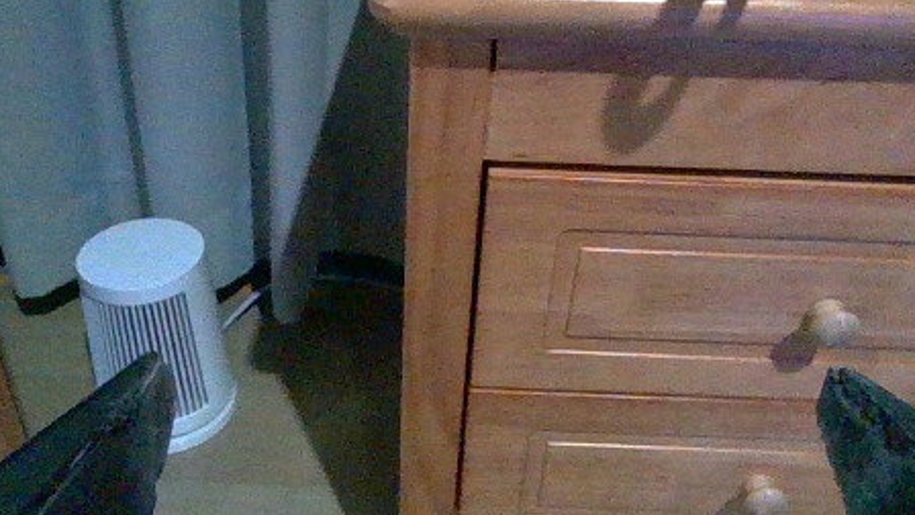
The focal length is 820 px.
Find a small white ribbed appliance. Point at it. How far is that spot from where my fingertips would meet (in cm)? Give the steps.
Where the fingertips would meet: at (493, 392), depth: about 10.2 cm
Small white ribbed appliance: at (156, 323), depth: about 72.3 cm
Ahead = object depth - fingertip depth = 72.3 - 10.2 = 62.1 cm
Right of the fingertips: about -24.4 cm
Down from the fingertips: about 7.0 cm
Distance = sqrt(ahead^2 + right^2 + down^2) = sqrt(62.1^2 + (-24.4)^2 + 7.0^2) = 67.1 cm
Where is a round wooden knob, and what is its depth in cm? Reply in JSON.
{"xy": [828, 323], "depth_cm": 43.1}
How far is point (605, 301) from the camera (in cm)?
44.2
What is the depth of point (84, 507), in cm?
7.8
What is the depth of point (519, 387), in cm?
47.9
